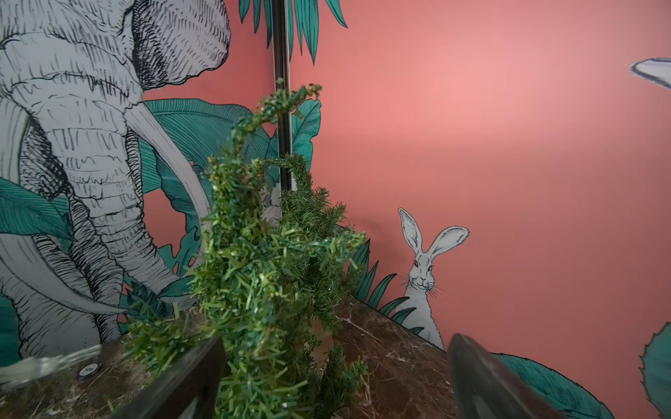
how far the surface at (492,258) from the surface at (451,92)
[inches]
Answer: 12.9 in
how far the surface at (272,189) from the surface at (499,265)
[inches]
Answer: 27.7 in
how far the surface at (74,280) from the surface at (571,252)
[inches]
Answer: 39.7 in
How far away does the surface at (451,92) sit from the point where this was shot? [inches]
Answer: 18.9 in
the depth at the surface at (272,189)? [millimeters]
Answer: 865 mm
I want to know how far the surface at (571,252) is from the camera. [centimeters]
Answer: 39.8 cm
